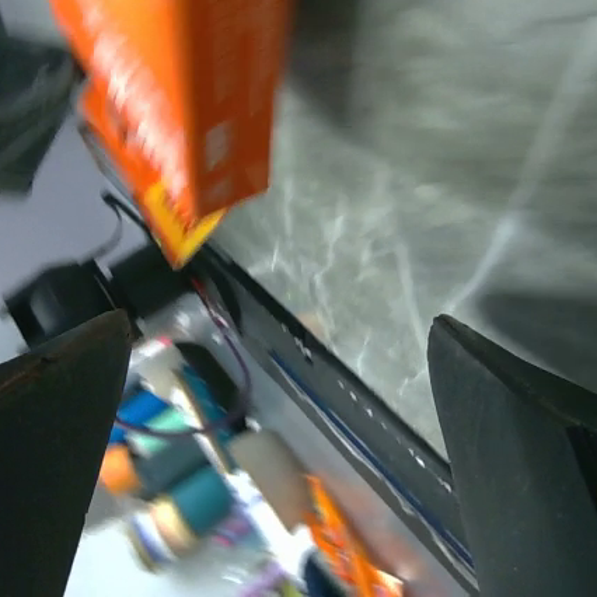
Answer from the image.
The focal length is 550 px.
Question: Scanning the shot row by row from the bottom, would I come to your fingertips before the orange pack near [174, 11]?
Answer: yes

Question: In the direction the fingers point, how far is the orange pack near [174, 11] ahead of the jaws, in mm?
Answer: 23 millimetres

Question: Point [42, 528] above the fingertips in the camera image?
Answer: no

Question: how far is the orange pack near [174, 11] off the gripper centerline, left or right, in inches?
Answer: left: 0.7 inches

